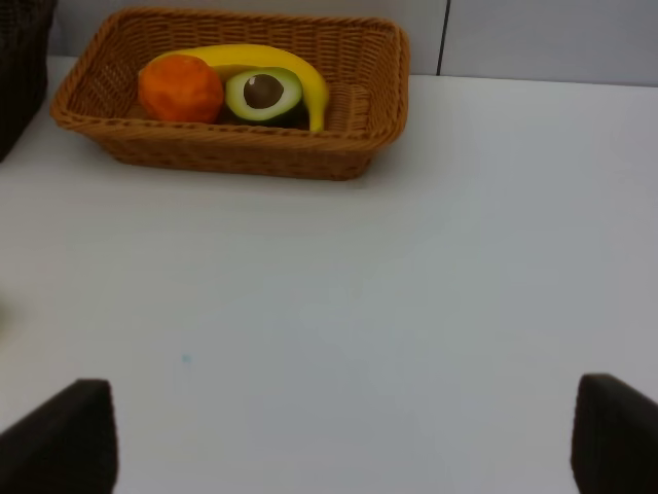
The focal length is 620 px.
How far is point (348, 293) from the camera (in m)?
0.47
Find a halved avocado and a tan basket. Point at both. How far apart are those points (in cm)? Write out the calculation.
Halved avocado: pixel (263, 97), depth ≈ 55.6 cm
Tan basket: pixel (360, 56), depth ≈ 63.4 cm
Offset across the image ≈ 10.9 cm
Depth offset = 63.4 - 55.6 = 7.8 cm
Total distance = √(offset across the image² + depth offset²) = √(10.9² + 7.8²) = 13.4 cm
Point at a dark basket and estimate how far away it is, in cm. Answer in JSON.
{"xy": [26, 20], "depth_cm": 56.1}
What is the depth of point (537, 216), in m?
0.53
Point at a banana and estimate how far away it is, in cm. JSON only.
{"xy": [229, 59], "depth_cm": 60.3}
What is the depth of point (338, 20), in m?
0.61
